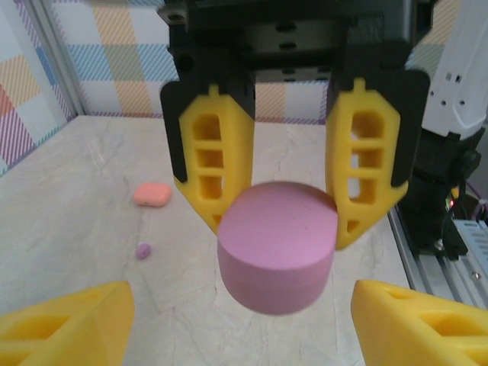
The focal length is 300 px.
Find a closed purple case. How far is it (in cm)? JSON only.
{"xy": [278, 262], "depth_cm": 8.6}
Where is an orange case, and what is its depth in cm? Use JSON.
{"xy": [152, 194], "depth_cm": 48.8}
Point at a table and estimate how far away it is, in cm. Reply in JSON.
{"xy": [76, 229], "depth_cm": 45.9}
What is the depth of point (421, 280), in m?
0.367
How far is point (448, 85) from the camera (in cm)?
33.4
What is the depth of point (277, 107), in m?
0.741
